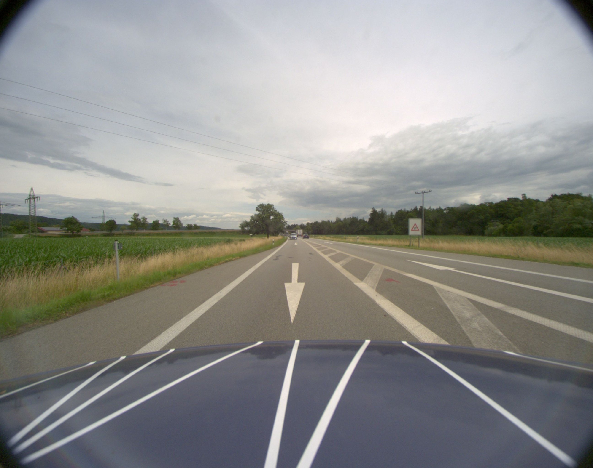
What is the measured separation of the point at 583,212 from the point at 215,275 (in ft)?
406

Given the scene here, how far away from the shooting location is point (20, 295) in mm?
6312

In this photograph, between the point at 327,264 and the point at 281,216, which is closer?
the point at 327,264

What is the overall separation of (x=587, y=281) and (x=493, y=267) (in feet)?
7.89

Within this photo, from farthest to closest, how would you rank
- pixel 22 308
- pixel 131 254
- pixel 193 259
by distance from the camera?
pixel 131 254
pixel 193 259
pixel 22 308

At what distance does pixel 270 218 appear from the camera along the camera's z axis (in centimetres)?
6533

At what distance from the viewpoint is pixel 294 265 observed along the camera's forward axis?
35.6 ft

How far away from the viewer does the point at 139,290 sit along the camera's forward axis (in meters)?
6.33

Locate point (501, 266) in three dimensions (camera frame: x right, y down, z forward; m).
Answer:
(8.15, 1.22, 8.34)

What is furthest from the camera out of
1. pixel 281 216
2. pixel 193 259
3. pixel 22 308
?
pixel 281 216

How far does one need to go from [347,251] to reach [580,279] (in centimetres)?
1148

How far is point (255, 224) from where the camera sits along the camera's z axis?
208 feet

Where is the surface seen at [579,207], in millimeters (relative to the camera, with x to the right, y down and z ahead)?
(98376, -10073, 72730)

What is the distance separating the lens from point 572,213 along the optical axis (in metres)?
74.2

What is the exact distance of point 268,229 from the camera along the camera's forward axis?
211 feet

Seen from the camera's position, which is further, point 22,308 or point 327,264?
point 327,264

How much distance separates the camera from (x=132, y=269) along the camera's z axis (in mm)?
10076

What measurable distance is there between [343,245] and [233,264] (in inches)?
634

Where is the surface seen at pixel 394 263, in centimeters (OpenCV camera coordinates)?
(463, 131, 993)

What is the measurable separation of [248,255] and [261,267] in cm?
574

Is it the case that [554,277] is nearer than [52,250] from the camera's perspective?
Yes

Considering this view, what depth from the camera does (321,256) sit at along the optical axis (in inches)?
549

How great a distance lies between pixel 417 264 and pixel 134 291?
10.9 m
